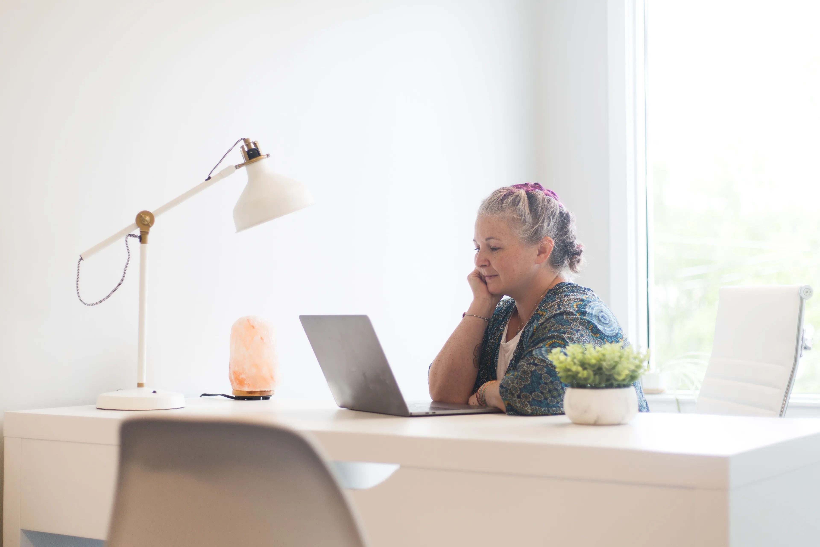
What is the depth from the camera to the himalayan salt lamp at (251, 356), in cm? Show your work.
Opposite edges: (252, 315), (254, 395)
True span across the view ≈ 18.4 cm
Span in the image = √((254 − 252)² + (395 − 315)²) = 80 px
Focal length ≈ 770 px
Depth = focal length × true span / span in the image = 770 × 18.4 / 80 = 177.1 cm
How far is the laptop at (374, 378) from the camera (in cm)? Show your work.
Opposite edges: (299, 317), (498, 411)
True span across the view ≈ 41.4 cm
Span in the image = √((498 − 299)² + (411 − 317)²) = 220 px
Depth = focal length × true span / span in the image = 770 × 41.4 / 220 = 144.9 cm
